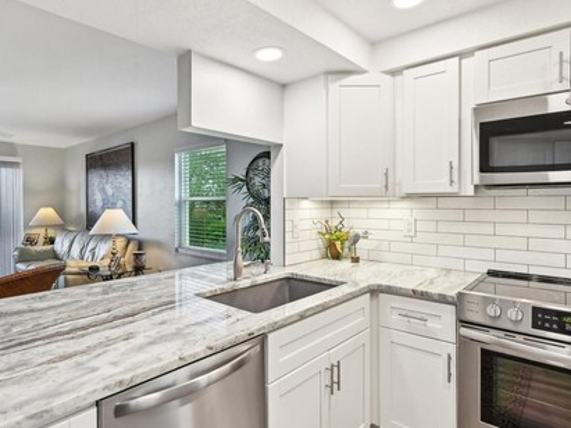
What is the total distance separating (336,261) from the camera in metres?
2.73

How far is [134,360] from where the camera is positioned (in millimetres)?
1025

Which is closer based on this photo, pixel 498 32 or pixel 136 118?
pixel 498 32

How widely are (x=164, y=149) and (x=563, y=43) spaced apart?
4.08 meters

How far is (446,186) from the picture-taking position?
7.13 ft

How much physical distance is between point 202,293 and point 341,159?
4.00 ft

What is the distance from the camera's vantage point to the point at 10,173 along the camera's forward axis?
6.16 metres

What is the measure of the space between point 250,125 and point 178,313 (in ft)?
4.12

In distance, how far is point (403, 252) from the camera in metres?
2.66

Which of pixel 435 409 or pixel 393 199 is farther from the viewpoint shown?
pixel 393 199

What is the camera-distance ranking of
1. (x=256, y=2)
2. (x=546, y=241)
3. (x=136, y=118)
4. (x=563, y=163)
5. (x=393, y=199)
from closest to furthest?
(x=256, y=2)
(x=563, y=163)
(x=546, y=241)
(x=393, y=199)
(x=136, y=118)

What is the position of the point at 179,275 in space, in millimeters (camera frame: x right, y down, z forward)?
(-643, 369, 2132)

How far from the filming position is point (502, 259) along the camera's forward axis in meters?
2.34

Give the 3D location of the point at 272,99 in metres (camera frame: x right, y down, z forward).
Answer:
(-0.10, -0.77, 2.43)

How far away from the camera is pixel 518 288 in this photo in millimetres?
1974

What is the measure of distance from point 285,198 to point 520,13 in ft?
5.19

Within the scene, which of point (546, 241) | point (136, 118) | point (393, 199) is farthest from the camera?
point (136, 118)

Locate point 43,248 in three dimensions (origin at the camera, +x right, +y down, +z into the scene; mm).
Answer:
(-4100, 577, 5732)

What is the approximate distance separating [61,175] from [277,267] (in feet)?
21.4

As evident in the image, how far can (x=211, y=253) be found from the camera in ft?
13.6

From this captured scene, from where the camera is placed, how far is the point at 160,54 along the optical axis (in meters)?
2.73

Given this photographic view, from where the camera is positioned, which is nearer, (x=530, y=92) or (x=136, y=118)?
(x=530, y=92)

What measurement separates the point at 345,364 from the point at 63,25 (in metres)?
2.67
